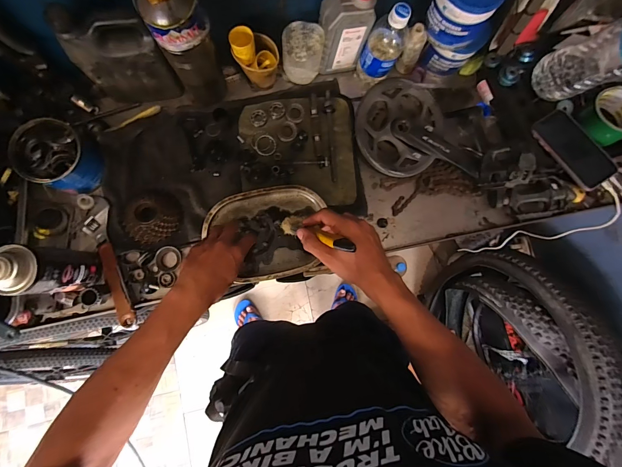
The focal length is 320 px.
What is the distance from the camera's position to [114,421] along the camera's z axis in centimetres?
35.1

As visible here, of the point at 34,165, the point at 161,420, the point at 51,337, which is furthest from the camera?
the point at 161,420

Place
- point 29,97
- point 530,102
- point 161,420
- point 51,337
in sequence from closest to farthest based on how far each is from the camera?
point 29,97 < point 530,102 < point 51,337 < point 161,420

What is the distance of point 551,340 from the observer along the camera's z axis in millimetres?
942

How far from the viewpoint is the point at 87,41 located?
16.94 inches

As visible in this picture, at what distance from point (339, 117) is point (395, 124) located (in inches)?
4.26

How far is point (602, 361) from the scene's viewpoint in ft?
2.676

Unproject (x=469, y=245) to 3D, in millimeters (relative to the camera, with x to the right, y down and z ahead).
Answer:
(593, 45, 1213)

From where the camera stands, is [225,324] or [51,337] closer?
[51,337]

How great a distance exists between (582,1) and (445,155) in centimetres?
35.0

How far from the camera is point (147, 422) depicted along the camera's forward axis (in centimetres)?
129.0

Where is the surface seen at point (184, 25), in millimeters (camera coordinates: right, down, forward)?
(-157, -258, 389)

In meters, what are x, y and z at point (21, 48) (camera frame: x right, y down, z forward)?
(-0.426, -0.274, 0.459)

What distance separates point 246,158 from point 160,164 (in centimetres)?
15.7

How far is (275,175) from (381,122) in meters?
0.231

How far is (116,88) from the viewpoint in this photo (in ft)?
1.731

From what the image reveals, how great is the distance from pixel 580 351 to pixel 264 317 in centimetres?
104.1

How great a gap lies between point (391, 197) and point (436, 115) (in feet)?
0.580

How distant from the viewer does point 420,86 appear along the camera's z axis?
1.963 feet

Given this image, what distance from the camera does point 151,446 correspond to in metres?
1.278

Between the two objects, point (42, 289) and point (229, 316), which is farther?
point (229, 316)

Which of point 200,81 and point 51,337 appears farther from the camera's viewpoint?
point 51,337

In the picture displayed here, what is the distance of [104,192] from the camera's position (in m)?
0.564
